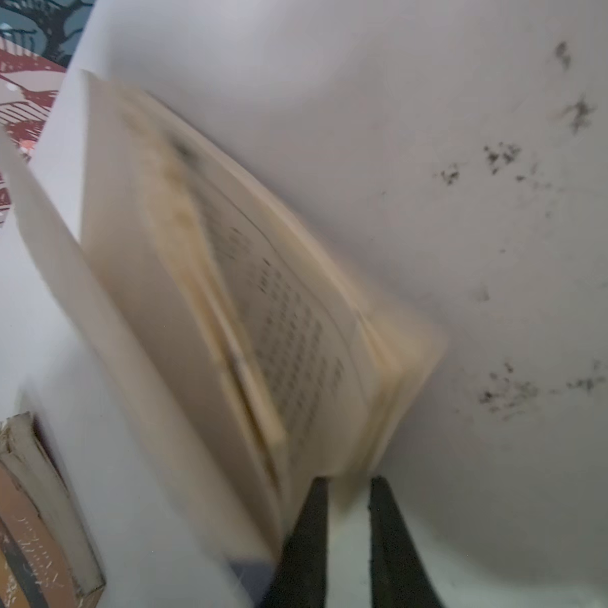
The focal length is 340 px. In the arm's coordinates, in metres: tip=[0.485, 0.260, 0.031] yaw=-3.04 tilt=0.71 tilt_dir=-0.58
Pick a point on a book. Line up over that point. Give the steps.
Book: at (38, 568)
Going straight down, the gripper lands at: (373, 473)
Offset right in the image ≈ -0.271 m
Offset up in the image ≈ -0.142 m
Image right, in the arm's axes = (cos(yaw), sin(yaw)) = (cos(-3.04), sin(-3.04)) = (-0.995, -0.101)
Image up, in the arm's axes = (-sin(yaw), cos(yaw)) = (0.101, -0.995)
Move = offset right × image right + offset up × image up = -0.271 × (-0.995, -0.101) + (-0.142) × (0.101, -0.995) = (0.255, 0.169) m
New position = tip + move = (0.485, 0.260) + (0.255, 0.169) = (0.740, 0.429) m
Length of the move = √(0.255² + 0.169²) = 0.306 m
Lined up already (within 0.02 m)? 0.306 ≥ 0.02, so no
